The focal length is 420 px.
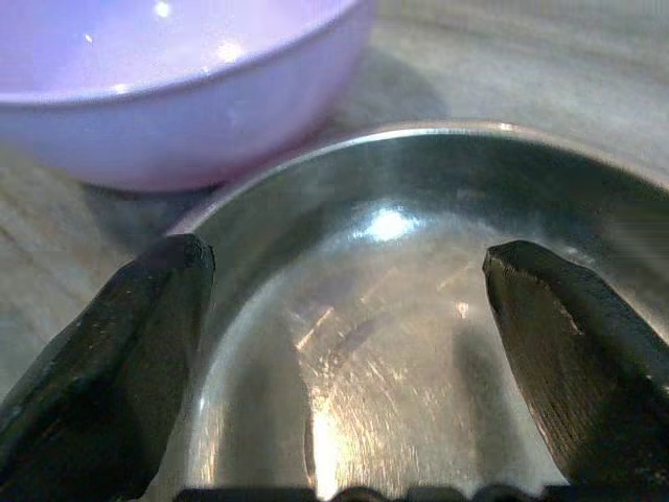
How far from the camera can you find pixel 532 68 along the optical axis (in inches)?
7.40

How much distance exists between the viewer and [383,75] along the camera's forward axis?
0.19 m

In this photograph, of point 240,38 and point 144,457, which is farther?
point 240,38

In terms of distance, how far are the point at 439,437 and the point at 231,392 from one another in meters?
0.06

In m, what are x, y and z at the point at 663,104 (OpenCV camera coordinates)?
(0.130, -0.055, 0.167)

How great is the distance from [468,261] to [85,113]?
0.11 meters

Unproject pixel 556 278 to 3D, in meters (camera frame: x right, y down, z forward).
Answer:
(0.039, 0.006, 0.075)

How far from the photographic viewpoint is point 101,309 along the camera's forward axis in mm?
66

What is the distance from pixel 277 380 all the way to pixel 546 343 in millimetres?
71

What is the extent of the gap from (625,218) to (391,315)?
0.243 ft

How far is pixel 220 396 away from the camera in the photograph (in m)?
0.11

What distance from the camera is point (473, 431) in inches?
4.24

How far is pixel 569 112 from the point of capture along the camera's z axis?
16.8 centimetres

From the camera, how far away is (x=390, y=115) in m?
0.18

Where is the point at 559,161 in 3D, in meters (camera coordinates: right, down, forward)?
(0.068, -0.025, 0.127)

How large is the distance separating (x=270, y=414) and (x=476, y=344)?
0.198 ft

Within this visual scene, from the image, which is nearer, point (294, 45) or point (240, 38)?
point (294, 45)

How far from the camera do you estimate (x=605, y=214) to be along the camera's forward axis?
126mm

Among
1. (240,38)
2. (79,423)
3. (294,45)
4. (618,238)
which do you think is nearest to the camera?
(79,423)

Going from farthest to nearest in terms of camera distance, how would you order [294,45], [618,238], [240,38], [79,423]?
1. [240,38]
2. [618,238]
3. [294,45]
4. [79,423]

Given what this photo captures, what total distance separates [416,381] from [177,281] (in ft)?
0.23

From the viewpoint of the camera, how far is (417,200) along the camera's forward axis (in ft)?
0.45

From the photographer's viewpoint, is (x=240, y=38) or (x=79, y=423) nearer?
(x=79, y=423)
